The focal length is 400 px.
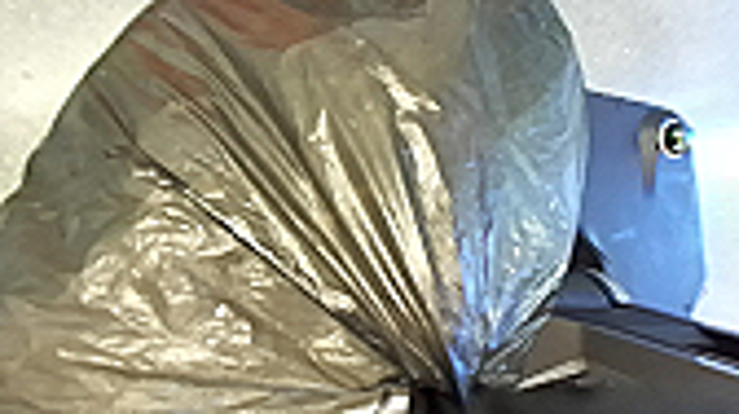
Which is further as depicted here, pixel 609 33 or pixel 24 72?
pixel 609 33

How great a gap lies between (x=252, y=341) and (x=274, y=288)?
18 mm

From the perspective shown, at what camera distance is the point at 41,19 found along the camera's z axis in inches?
23.39

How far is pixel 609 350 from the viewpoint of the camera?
0.263 m

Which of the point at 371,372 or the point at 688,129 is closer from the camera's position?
the point at 371,372

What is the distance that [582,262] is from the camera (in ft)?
1.424

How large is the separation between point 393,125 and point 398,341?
0.067 meters

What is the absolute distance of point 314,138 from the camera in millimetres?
129

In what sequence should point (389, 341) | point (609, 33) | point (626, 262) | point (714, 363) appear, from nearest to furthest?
point (389, 341), point (714, 363), point (626, 262), point (609, 33)

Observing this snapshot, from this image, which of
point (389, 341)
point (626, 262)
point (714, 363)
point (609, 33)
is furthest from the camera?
point (609, 33)

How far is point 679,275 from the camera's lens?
0.545 m

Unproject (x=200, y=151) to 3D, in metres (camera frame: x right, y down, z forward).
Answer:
(-0.057, -0.019, 0.134)

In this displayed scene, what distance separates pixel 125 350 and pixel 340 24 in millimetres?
133

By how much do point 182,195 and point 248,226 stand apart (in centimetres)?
2.5

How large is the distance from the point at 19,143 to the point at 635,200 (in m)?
0.881

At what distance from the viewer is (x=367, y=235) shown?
0.123m

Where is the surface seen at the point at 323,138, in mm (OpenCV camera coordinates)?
(-15, -22, 128)

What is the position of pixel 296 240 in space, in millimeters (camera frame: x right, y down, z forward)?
(-23, 11, 128)

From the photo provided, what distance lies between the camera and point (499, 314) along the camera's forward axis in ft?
0.449

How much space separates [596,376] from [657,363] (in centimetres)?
3.9

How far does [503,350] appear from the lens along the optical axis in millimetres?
138

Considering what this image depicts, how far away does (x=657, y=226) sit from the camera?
53.6cm

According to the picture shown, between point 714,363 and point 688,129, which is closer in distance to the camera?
point 714,363
